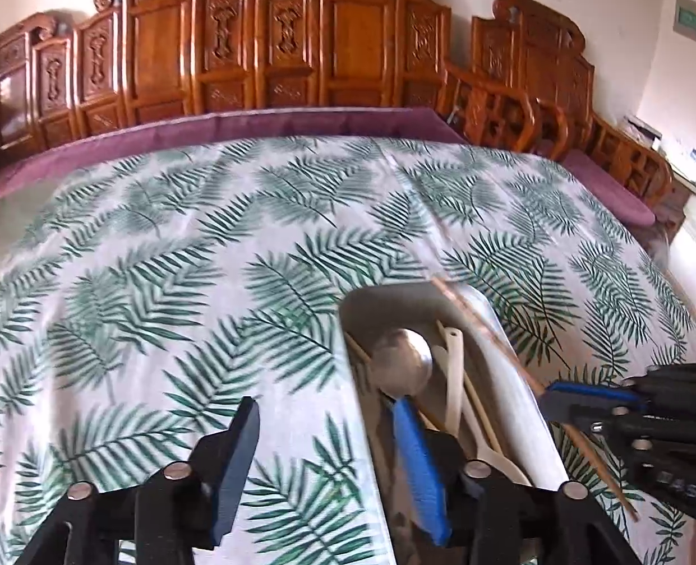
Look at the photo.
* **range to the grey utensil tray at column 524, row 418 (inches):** 8
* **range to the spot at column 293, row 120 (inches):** 38
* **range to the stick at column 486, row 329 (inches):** 10
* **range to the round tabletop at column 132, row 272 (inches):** 13
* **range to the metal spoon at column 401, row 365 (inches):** 9
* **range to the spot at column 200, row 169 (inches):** 19
